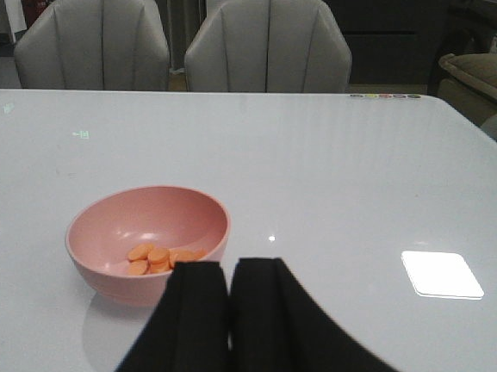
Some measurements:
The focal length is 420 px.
Would you say the pink bowl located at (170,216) is left or right of the gripper?
Answer: Left
How far ahead of the fingertips is the pink bowl, measured along the gripper's pointing direction?
Answer: About 0.283m
